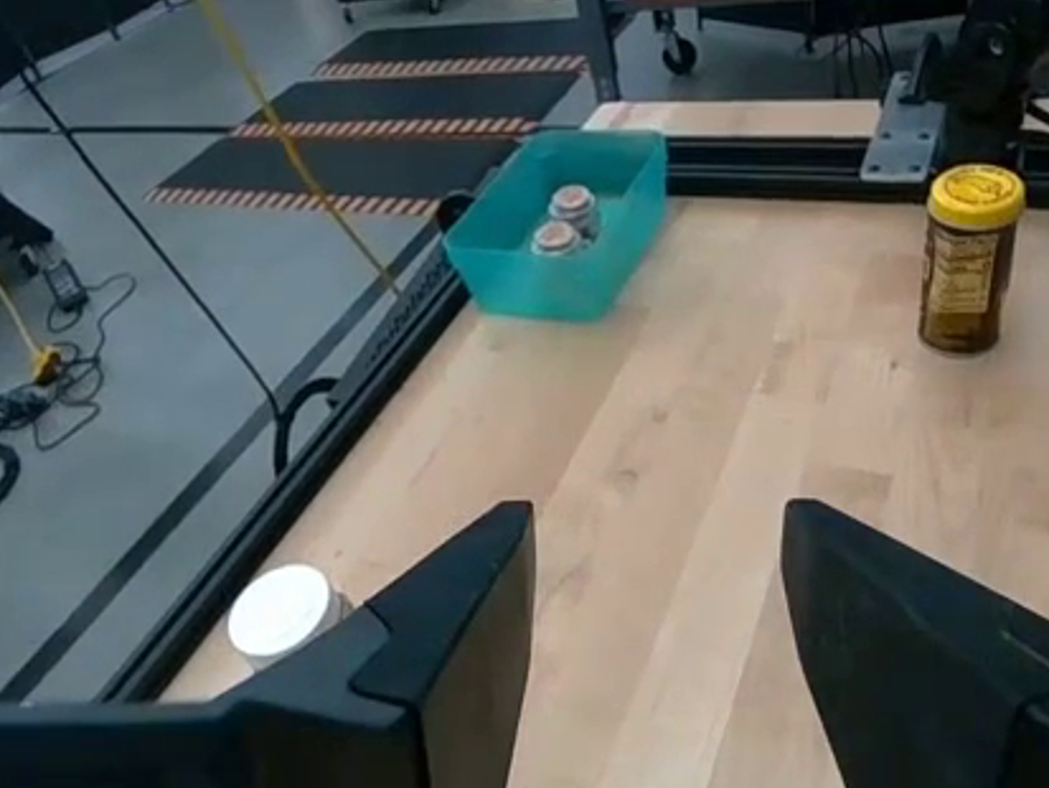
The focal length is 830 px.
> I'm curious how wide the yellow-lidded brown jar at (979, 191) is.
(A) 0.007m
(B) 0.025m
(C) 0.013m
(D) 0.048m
D
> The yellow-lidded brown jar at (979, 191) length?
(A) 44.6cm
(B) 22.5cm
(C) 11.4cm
C
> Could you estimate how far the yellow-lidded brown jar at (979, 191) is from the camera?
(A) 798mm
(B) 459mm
B
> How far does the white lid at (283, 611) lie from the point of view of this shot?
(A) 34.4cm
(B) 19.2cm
A
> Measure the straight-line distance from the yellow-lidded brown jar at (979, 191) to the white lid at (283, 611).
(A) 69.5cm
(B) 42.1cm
B
